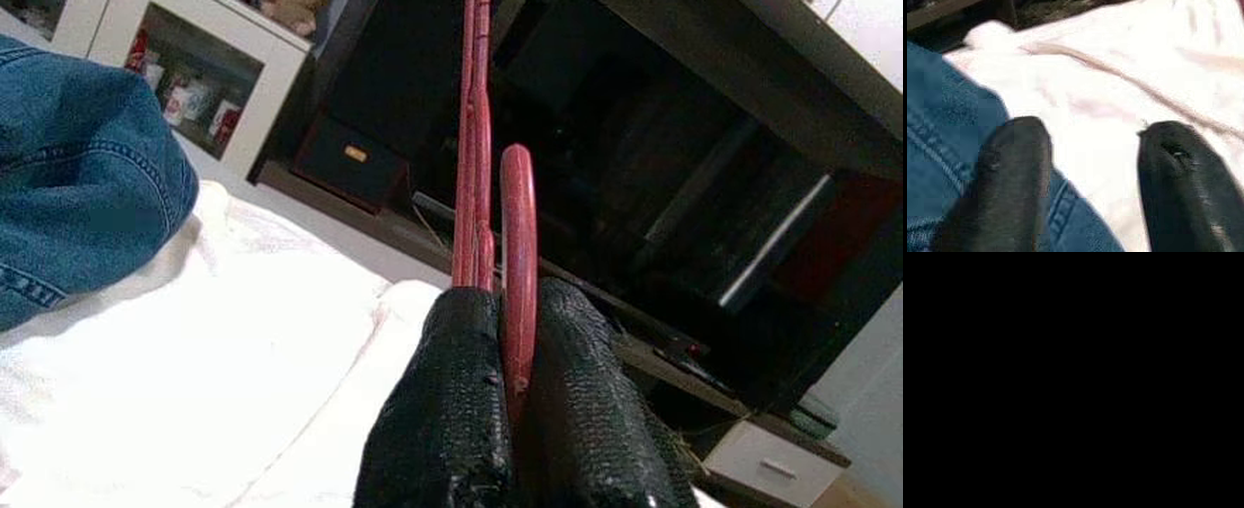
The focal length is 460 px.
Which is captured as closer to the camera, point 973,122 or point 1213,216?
point 1213,216

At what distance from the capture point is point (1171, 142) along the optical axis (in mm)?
83

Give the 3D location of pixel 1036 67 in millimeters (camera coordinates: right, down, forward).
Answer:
(-39, -60, 457)

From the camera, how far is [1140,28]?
24.23 inches

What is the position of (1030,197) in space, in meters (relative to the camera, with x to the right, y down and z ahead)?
(-0.007, 0.011, 0.069)

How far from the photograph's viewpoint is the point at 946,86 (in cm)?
17.1

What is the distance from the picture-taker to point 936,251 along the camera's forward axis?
0.064 metres

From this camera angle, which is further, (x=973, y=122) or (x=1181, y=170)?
(x=973, y=122)

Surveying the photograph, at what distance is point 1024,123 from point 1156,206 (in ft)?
0.093

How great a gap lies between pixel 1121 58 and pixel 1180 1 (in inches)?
11.33

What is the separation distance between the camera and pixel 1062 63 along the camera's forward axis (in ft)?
1.499

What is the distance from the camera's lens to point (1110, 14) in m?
0.708

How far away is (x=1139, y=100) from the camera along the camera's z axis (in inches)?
15.58

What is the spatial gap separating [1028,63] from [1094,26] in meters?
0.230

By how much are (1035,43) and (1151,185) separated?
44.8 centimetres

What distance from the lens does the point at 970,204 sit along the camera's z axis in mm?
68

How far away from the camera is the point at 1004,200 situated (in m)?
0.068

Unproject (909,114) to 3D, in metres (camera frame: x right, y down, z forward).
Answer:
(-0.060, -0.004, 0.163)

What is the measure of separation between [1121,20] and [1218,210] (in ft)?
2.017

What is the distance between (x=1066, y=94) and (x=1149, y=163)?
329 mm
